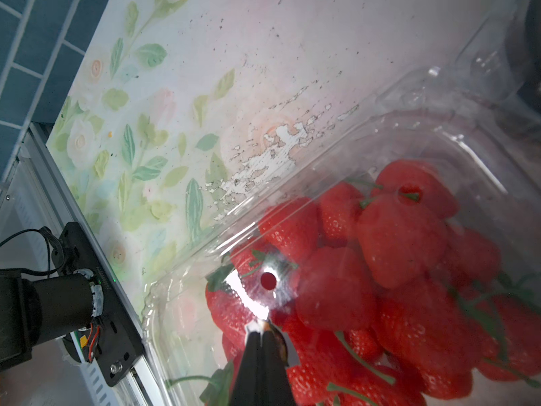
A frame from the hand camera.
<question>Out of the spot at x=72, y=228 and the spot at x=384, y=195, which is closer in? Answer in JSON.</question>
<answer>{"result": "spot at x=384, y=195"}</answer>
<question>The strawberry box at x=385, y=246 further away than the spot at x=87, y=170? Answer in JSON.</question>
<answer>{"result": false}</answer>
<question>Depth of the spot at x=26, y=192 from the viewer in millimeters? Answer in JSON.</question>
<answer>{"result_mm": 356}</answer>
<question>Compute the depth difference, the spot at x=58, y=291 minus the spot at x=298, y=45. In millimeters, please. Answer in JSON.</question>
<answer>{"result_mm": 30}</answer>
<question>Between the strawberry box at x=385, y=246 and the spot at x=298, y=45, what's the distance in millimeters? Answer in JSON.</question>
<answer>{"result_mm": 171}</answer>
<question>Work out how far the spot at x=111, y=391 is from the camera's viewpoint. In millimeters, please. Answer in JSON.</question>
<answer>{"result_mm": 258}</answer>
